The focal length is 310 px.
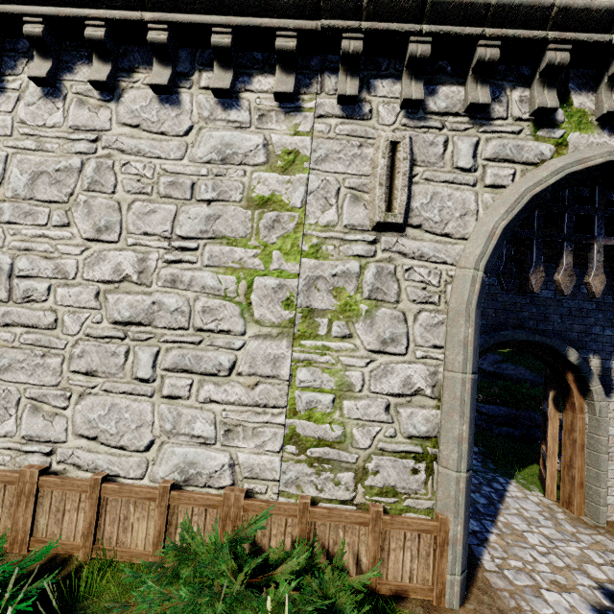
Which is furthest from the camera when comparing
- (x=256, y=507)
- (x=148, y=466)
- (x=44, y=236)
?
(x=44, y=236)

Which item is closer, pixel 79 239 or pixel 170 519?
pixel 170 519

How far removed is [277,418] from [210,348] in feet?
4.85

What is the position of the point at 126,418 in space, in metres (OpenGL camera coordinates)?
(-2.77, -1.71, -4.70)

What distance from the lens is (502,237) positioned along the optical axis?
450cm

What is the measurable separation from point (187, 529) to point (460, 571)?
3.65 metres

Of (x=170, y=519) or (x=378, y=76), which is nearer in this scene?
(x=170, y=519)

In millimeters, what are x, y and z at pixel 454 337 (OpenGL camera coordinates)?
(2132, -438, -4445)

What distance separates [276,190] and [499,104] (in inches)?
148

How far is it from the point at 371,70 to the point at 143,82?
3755 mm

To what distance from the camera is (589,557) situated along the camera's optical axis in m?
5.41

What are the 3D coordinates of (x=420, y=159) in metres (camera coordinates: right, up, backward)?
(1.78, 2.30, -4.80)

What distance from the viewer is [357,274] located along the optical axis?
471 centimetres

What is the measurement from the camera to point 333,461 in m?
4.52

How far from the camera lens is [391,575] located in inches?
167

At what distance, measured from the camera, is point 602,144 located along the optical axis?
15.5 feet

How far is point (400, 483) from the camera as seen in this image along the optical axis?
14.7 feet

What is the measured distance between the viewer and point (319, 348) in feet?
15.2

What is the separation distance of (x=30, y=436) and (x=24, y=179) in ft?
13.5

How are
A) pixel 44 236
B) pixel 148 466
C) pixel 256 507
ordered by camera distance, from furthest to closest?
pixel 44 236, pixel 148 466, pixel 256 507

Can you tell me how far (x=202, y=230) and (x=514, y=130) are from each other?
5125 millimetres

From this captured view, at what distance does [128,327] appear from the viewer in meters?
4.80

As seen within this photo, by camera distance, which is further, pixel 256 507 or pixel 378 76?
pixel 378 76
